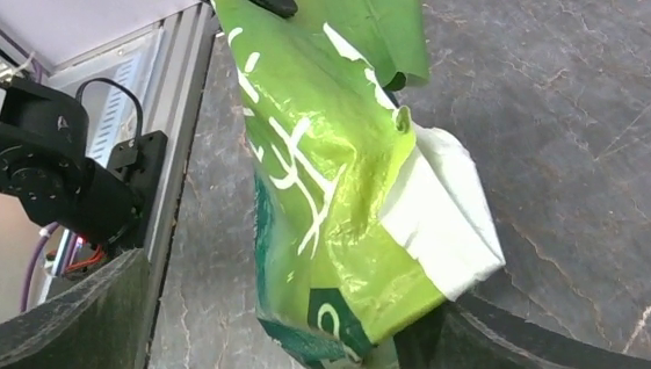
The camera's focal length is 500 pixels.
<question>Say which is more distant from the camera: the spot at (200,250) or the spot at (92,111).</question>
<answer>spot at (92,111)</answer>
<question>Say which is more distant from the camera: the spot at (539,224) or the spot at (129,124).</question>
<answer>spot at (129,124)</answer>
<question>Say which is more distant from the camera: the spot at (118,279) or the spot at (143,127).</question>
<answer>spot at (143,127)</answer>
<question>Is the spot at (545,216) nearer than 0.2 meters to the camera or not? Write 1 for yes and 0 for no.</question>
<answer>0</answer>
